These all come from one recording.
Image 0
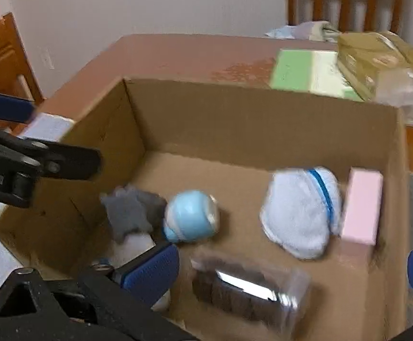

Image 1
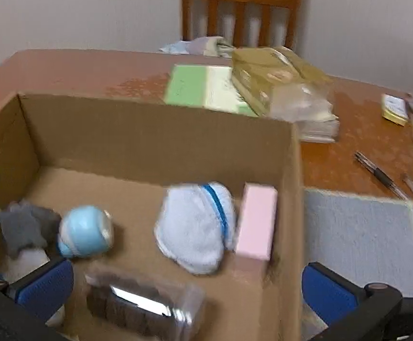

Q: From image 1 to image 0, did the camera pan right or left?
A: Left.
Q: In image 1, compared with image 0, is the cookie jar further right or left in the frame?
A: Left.
